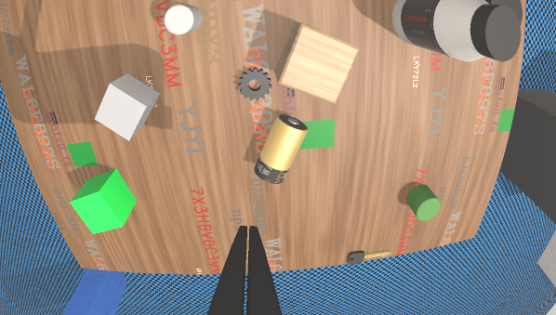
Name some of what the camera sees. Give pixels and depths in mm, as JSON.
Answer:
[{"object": "cube", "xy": [315, 62], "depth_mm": 176}, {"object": "block", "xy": [104, 202], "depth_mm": 217}, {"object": "bottle", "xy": [457, 25], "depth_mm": 131}, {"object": "battery", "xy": [280, 149], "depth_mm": 220}, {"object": "gear", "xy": [257, 91], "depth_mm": 216}, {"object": "cylinder", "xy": [182, 19], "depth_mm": 160}]

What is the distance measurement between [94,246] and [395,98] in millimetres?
361

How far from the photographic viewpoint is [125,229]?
0.28 metres

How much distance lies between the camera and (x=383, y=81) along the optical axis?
0.741 feet

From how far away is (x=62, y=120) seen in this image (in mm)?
219

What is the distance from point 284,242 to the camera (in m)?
0.30

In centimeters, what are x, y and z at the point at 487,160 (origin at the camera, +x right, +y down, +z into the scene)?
(23.5, 0.5, 27.3)

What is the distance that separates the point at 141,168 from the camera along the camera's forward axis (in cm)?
24.8

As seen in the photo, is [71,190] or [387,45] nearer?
[387,45]

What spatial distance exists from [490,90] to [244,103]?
0.24m

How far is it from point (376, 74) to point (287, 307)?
190.3cm

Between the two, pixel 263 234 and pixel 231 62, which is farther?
pixel 263 234

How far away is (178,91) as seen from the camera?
8.59 inches

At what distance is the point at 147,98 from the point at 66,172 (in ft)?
0.46

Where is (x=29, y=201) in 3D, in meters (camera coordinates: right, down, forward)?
(-1.467, 0.280, 1.295)

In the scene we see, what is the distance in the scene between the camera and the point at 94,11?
179 millimetres

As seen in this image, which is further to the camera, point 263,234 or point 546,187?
point 546,187

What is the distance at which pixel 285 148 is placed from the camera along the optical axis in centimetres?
21.9
